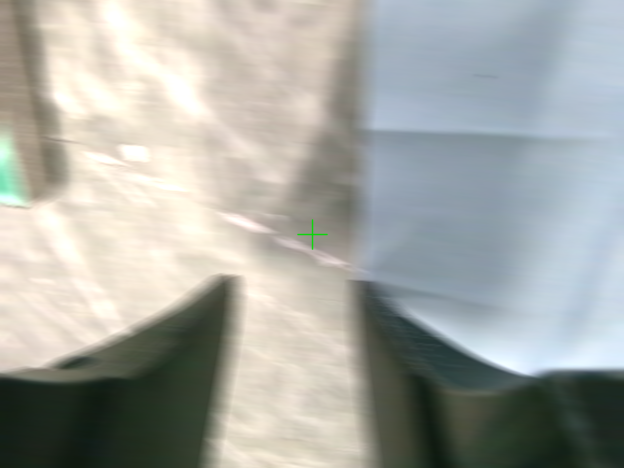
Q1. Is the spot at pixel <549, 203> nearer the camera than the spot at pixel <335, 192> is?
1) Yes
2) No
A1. 1

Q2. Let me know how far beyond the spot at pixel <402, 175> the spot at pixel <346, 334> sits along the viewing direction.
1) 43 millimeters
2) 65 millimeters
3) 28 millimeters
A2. 1

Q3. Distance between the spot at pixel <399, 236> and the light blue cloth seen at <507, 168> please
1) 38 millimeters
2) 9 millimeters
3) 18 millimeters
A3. 1

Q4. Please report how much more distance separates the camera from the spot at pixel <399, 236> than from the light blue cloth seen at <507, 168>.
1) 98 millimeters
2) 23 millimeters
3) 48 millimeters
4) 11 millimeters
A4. 2

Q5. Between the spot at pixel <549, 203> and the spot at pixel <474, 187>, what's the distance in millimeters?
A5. 19 millimeters

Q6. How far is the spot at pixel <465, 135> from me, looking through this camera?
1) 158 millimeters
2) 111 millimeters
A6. 2

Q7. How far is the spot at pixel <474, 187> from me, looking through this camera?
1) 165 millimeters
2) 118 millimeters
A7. 2

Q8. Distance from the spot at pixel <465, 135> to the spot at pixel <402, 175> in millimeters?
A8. 21 millimeters

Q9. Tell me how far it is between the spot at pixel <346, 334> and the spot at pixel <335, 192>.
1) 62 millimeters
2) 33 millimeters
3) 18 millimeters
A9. 1

